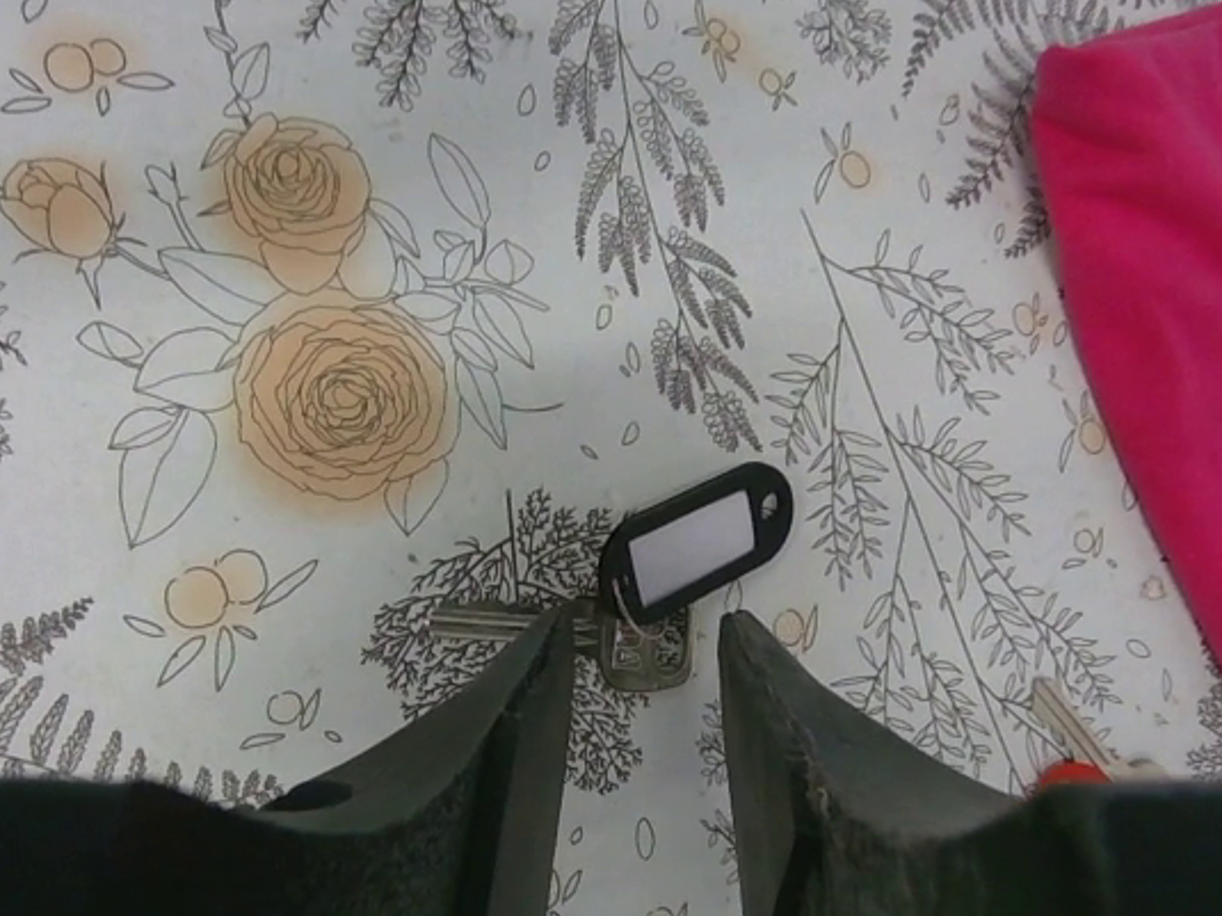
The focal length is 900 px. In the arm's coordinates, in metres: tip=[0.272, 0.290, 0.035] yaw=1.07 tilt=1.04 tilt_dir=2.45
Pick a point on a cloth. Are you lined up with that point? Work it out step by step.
Cloth: at (1204, 138)
Where the gripper would land if lowered straight down: (612, 632)
Offset right in the image ≈ 0.141 m
Offset up in the image ≈ 0.118 m
Image right, in the arm's axes = (cos(yaw), sin(yaw)) = (cos(1.07), sin(1.07)) = (0.480, 0.877)
Image up, in the arm's axes = (-sin(yaw), cos(yaw)) = (-0.877, 0.480)
Move = offset right × image right + offset up × image up = 0.141 × (0.480, 0.877) + 0.118 × (-0.877, 0.480) = (-0.036, 0.180) m
Goal = tip + move = (0.272, 0.290) + (-0.036, 0.180) = (0.236, 0.470) m
Length of the move = √((-0.036)² + 0.180²) = 0.184 m
Lined up (within 0.02 m)? 0.184 ≥ 0.02, so no
